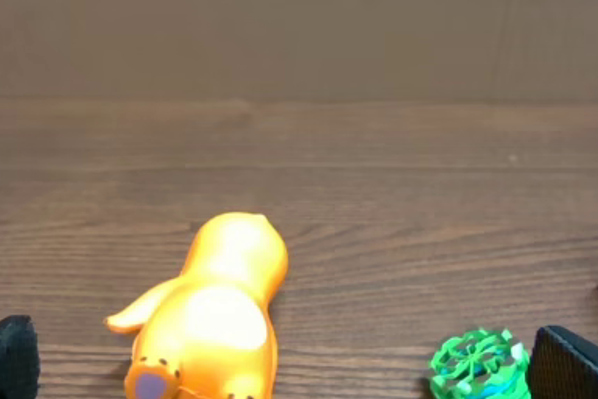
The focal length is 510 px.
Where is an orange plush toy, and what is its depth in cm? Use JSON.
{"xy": [200, 379], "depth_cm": 20.9}
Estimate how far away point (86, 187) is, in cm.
44.3
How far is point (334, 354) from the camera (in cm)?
29.1
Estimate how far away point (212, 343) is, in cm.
21.3
